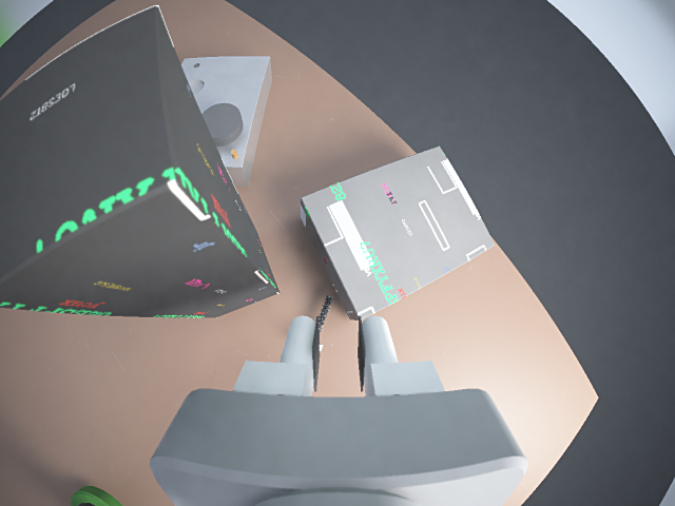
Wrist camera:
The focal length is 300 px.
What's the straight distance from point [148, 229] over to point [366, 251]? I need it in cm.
About 19 cm
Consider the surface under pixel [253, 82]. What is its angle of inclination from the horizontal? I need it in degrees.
About 0°
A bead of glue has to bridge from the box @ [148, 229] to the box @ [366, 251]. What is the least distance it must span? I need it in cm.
About 4 cm
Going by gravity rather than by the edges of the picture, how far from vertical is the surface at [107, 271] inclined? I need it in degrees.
About 0°
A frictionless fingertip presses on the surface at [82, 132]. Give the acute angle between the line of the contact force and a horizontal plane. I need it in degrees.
About 90°
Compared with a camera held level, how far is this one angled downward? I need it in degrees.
About 76°
